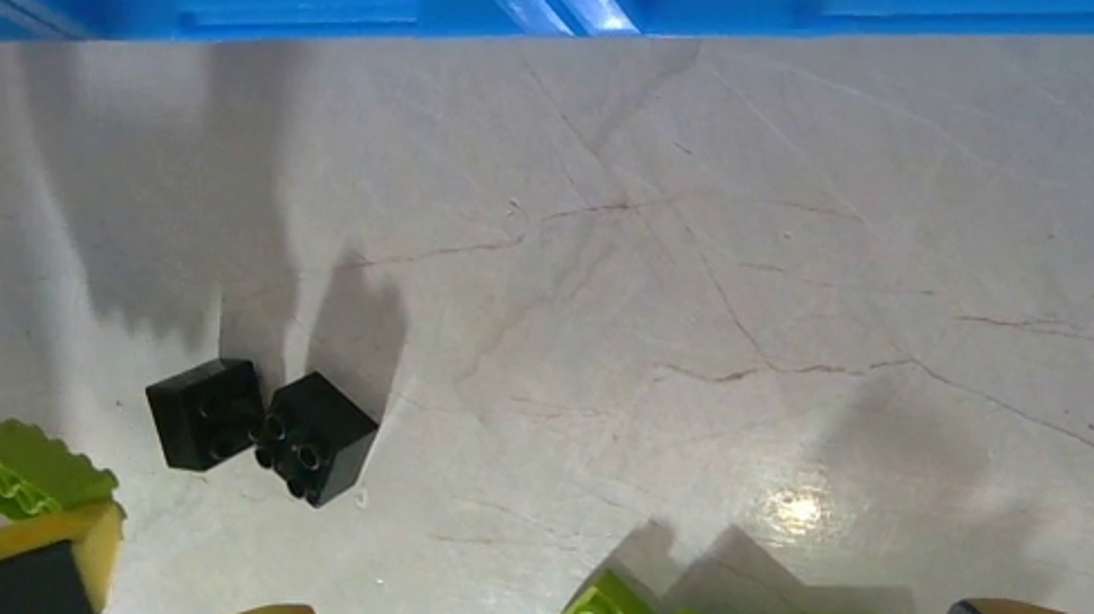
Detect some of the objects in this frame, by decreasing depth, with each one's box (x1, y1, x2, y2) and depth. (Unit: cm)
- black toy brick: [146, 359, 265, 473]; 30.7 cm
- black toy brick: [256, 372, 379, 506]; 29.4 cm

